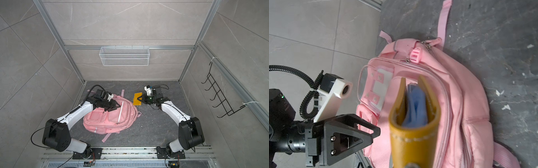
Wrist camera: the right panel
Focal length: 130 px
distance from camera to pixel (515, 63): 194 mm
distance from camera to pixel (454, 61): 267 mm
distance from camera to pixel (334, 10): 660 mm
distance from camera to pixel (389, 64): 360 mm
